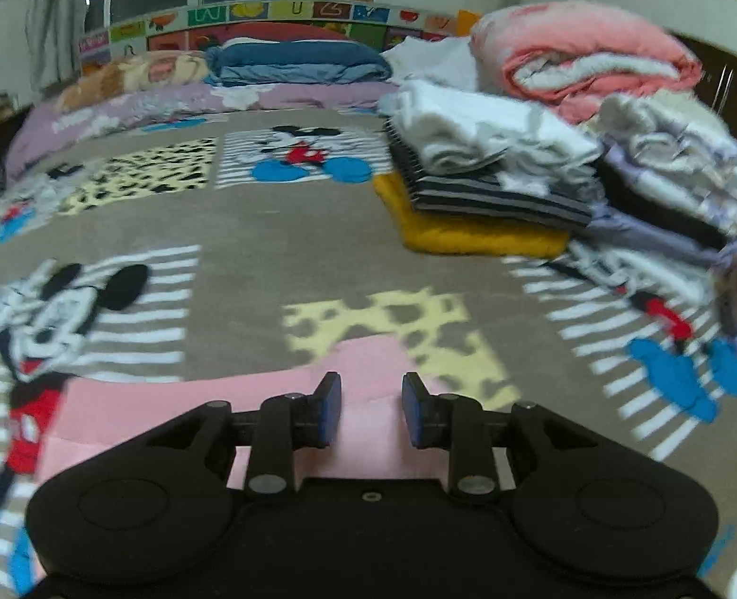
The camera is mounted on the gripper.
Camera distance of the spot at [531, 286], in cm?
31.0 cm
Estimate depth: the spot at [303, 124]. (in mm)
718 mm
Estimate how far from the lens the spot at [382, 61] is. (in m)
0.950 m
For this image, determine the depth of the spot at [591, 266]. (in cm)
34.9 cm
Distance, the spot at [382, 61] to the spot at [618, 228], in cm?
95.2 cm
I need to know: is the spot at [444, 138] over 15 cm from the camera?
Yes
